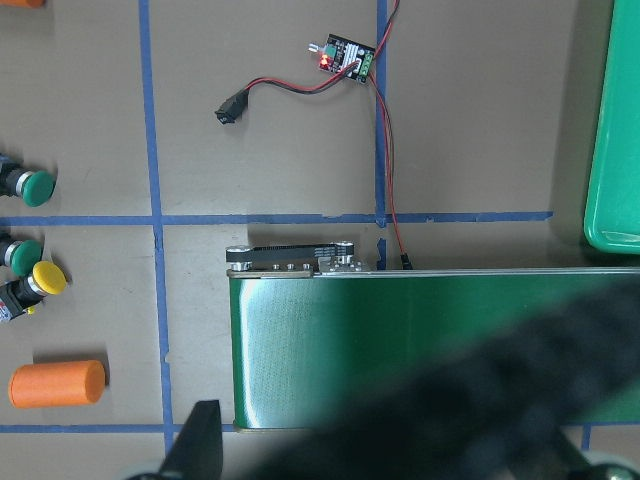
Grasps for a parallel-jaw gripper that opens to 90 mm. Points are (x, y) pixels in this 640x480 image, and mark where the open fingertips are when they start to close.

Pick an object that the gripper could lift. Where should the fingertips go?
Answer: [[211, 92], [251, 126]]

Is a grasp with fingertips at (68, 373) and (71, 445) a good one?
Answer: No

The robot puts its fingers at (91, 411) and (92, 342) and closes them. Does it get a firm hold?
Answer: Yes

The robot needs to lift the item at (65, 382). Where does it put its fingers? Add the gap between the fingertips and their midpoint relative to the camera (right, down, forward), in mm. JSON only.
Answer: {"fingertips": [[51, 348], [74, 408]], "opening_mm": 73, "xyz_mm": [-286, 151, 509]}

